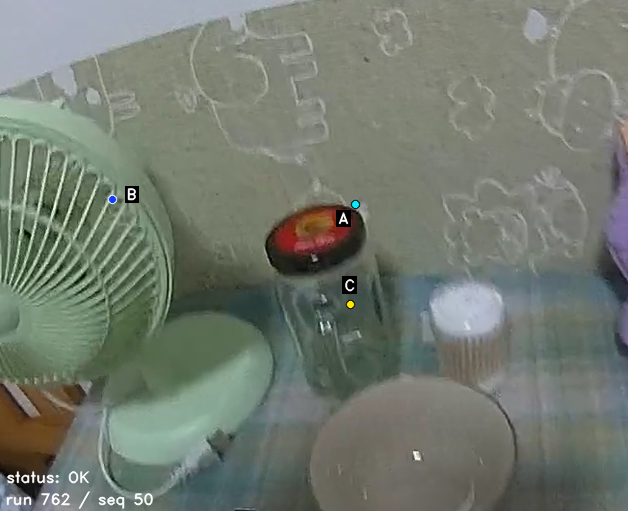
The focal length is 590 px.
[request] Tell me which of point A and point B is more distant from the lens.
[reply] Point A.
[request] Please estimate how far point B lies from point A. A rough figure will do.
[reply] 263 mm.
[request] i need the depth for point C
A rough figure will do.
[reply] 414 mm.
